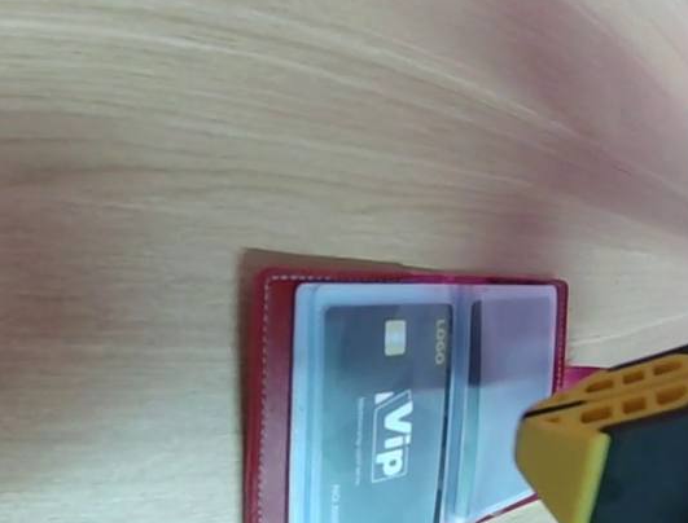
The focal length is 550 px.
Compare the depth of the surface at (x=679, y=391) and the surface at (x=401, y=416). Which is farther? surface at (x=401, y=416)
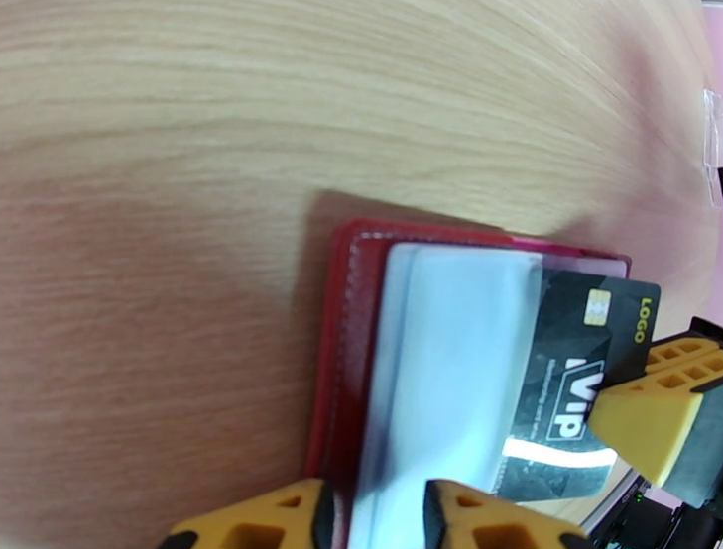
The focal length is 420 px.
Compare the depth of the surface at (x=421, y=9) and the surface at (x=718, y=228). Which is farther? surface at (x=718, y=228)
